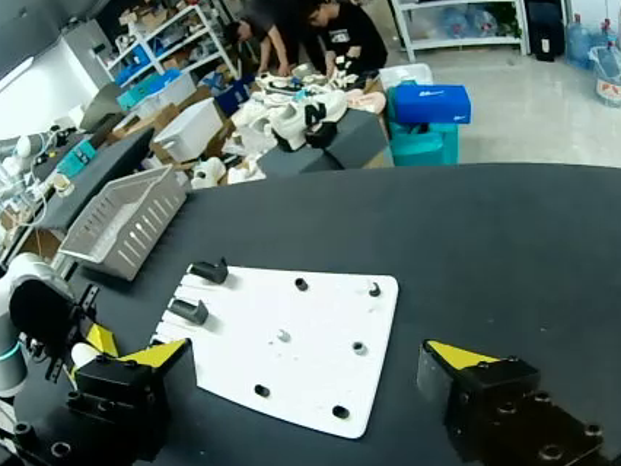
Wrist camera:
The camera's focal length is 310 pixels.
Question: Of the spot at (481, 385) and the spot at (168, 328), which one is farther from the camera?
Answer: The spot at (168, 328)

Question: Compute the norm of the vector from the spot at (385, 206) to the spot at (481, 385).
Answer: Around 32.5 centimeters

Question: How far is the spot at (385, 206) from where the picture was taken?
Answer: Around 37.4 centimeters

Question: Judging from the image, how far is the spot at (85, 309) from the spot at (225, 337)?
Answer: Around 17.3 centimeters

Question: Order the spot at (85, 309) and the spot at (169, 83) by distance to the camera: which is closest?
Answer: The spot at (85, 309)

Question: Guess how far the spot at (209, 22) is from the lens.
Answer: Around 275.1 centimeters

Question: So is the spot at (225, 337) further from the camera than 17 centimeters, would you say? Yes or no?
Answer: Yes

Question: Any idea how far the spot at (169, 83) is from the spot at (209, 22)?
Answer: Around 118.6 centimeters

